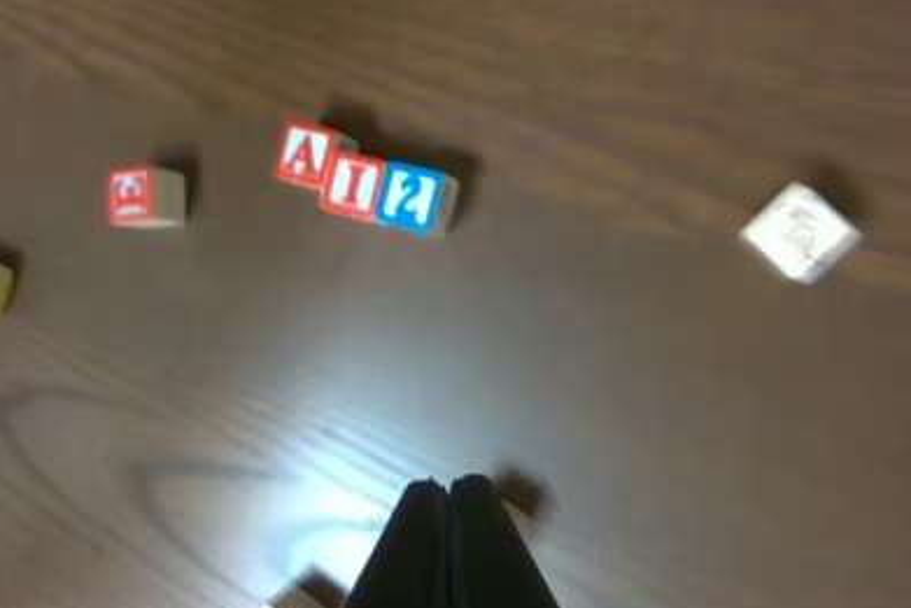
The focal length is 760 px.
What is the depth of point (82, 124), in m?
0.469
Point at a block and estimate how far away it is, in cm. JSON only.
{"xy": [800, 234], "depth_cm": 31.8}
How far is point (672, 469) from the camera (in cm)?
35.8
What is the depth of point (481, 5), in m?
0.398
